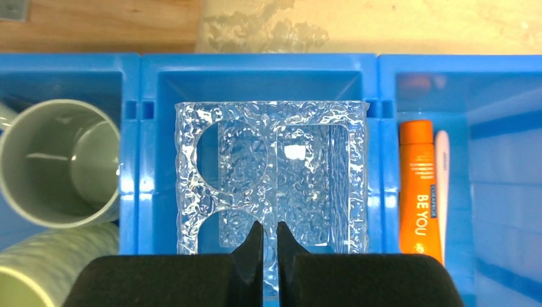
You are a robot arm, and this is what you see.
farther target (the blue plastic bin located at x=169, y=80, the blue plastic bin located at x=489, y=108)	The blue plastic bin located at x=489, y=108.
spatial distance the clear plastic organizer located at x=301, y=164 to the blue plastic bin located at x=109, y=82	144 millimeters.
